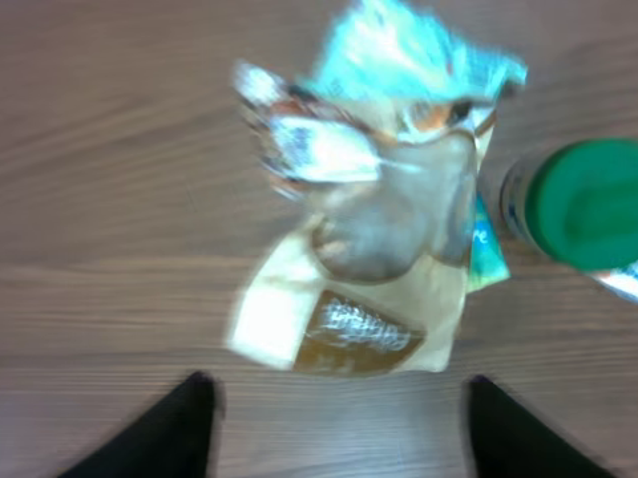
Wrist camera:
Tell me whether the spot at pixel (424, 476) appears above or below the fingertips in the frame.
below
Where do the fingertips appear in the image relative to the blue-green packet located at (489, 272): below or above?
below
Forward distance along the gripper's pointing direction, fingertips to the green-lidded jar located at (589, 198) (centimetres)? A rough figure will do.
11
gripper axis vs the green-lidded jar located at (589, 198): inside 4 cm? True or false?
false
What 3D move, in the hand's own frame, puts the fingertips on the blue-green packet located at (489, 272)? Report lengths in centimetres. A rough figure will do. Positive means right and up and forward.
(8, -6, 16)
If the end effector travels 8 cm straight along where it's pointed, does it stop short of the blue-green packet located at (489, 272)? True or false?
true
